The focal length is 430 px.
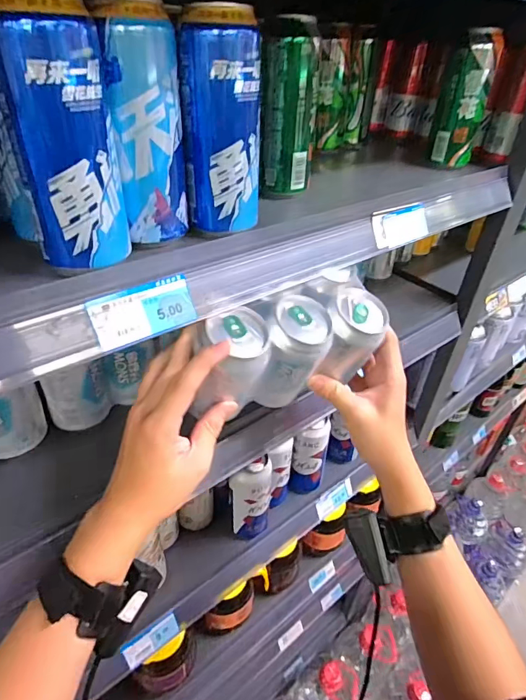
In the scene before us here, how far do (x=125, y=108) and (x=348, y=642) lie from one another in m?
1.47

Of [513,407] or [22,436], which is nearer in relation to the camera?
[22,436]

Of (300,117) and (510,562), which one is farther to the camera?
(510,562)

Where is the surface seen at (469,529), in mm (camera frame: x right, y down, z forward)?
(810, 703, 1680)

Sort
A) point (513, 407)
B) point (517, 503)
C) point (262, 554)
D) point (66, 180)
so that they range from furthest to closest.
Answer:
point (517, 503) → point (513, 407) → point (262, 554) → point (66, 180)

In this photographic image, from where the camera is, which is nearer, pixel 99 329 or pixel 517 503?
pixel 99 329

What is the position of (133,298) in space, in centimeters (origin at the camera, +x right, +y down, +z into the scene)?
(-9.5, -3.7, 31.5)

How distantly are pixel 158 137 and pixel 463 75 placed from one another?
0.45 m

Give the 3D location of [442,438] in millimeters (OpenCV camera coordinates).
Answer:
(543, 267, 1301)

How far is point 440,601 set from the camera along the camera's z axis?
396mm

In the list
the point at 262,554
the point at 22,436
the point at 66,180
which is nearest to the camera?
the point at 66,180

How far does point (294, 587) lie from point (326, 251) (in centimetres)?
87.8

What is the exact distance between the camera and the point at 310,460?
0.72 meters

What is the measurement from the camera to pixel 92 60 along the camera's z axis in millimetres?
260

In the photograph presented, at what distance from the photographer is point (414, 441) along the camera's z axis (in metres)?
0.93

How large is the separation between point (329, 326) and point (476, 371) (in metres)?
0.81

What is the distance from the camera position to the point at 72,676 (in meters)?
0.30

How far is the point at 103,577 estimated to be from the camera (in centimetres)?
32.4

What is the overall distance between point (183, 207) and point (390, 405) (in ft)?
0.89

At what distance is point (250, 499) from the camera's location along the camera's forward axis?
633mm

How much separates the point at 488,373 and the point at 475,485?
967 mm

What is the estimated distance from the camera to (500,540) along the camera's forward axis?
1.61 m

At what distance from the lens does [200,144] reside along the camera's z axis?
35.2 cm
